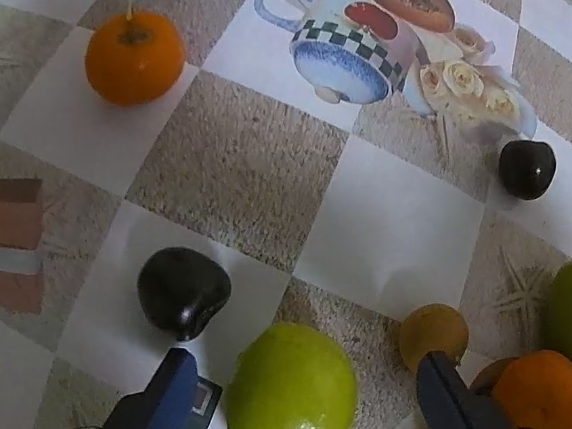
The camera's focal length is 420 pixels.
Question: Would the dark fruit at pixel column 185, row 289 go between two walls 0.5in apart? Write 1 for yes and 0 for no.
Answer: 0

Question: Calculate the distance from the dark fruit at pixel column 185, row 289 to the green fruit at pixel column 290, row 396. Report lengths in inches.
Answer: Approximately 1.7in.

